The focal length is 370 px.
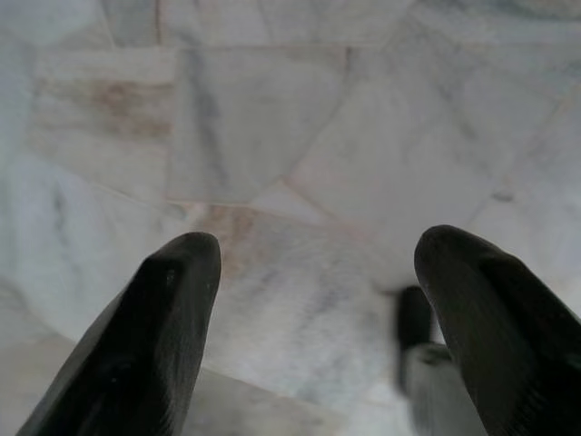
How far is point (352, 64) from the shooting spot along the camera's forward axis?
730 mm

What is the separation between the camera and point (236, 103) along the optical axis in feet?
2.509

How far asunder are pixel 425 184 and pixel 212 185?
1.356 feet

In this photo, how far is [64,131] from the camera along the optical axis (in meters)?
0.861

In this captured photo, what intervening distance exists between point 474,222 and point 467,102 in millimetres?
225

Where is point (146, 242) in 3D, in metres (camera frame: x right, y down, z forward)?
(-0.312, 0.050, 0.779)

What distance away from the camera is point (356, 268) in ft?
2.277

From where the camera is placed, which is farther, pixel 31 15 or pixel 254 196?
pixel 31 15

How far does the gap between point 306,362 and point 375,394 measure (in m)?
0.137

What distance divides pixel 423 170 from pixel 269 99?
0.335m

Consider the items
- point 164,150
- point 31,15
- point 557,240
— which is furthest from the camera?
point 31,15

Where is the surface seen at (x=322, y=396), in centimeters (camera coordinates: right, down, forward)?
(5.2, 33.2, 69.3)

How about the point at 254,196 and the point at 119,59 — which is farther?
the point at 119,59

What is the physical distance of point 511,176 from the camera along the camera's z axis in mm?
669

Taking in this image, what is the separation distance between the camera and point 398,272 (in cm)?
68.3

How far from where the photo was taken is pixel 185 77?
0.804 metres

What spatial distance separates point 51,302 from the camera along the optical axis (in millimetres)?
843

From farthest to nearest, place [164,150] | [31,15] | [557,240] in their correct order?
[31,15] > [164,150] > [557,240]

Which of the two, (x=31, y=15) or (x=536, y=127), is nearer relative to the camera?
(x=536, y=127)

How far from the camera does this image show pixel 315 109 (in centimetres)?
73.3

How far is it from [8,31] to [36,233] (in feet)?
1.632

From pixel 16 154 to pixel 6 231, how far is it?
0.182 metres

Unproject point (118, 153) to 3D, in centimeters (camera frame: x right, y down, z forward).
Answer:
(-39.6, -14.8, 82.7)
